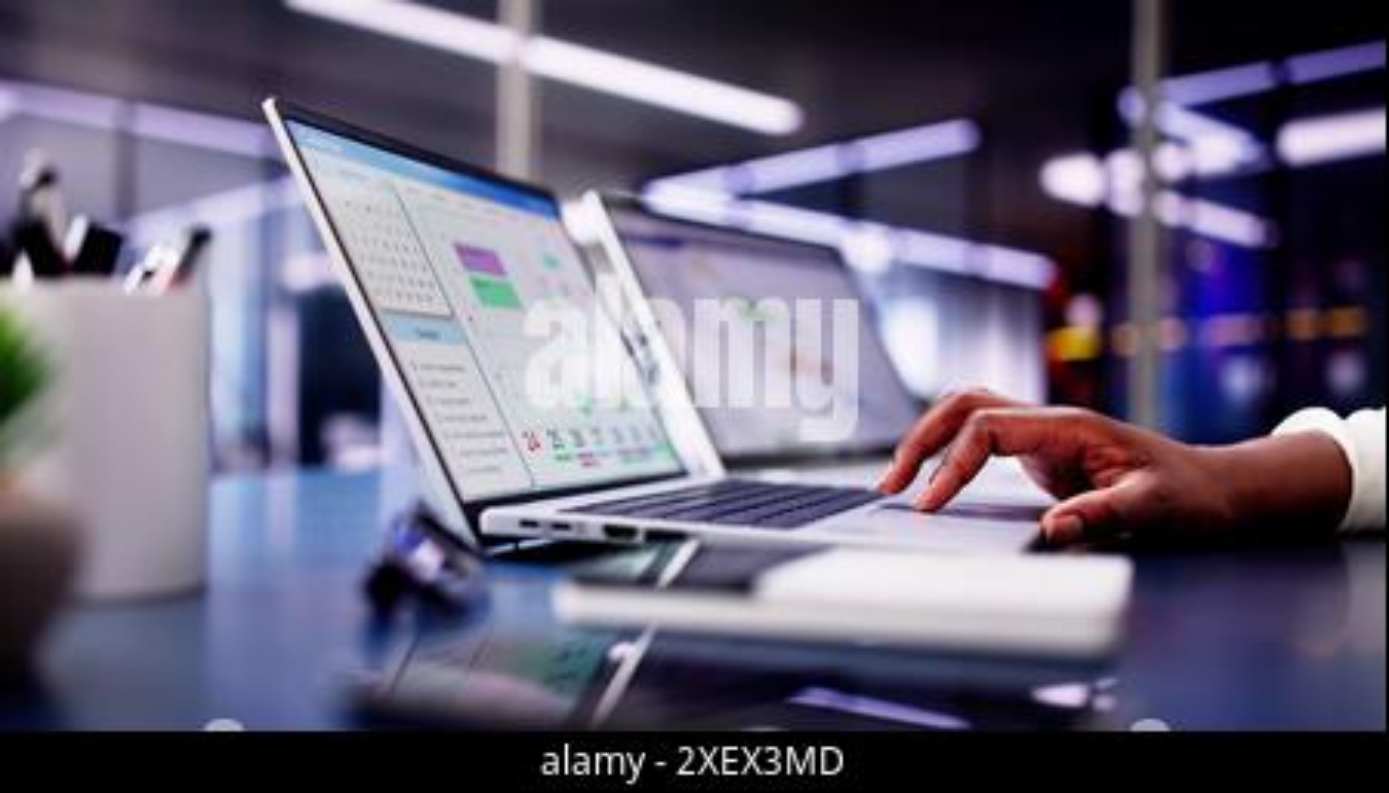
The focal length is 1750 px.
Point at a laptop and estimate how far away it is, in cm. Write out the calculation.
Pixel: (507, 384)
Edges: (266, 112), (1013, 550)
Size in pixels = sqrt((1013 - 266)^2 + (550 - 112)^2) = 866 px
Physical size: about 41.0 cm
Depth = focal length * physical size / size in pixels = 1750 * 41.0 / 866 = 82.9 cm
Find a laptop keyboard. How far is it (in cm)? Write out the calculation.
Pixel: (739, 504)
Edges: (569, 510), (878, 498)
Size in pixels = sqrt((878 - 569)^2 + (510 - 498)^2) = 309 px
Physical size: about 14.5 cm
Depth = focal length * physical size / size in pixels = 1750 * 14.5 / 309 = 82.1 cm
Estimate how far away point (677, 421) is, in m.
1.06
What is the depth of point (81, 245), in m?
0.66
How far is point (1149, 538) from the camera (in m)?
0.78
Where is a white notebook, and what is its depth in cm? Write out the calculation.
Pixel: (875, 600)
Edges: (560, 593), (1128, 600)
Size in pixels = sqrt((1128 - 560)^2 + (600 - 593)^2) = 568 px
Physical size: about 18.7 cm
Depth = focal length * physical size / size in pixels = 1750 * 18.7 / 568 = 57.6 cm
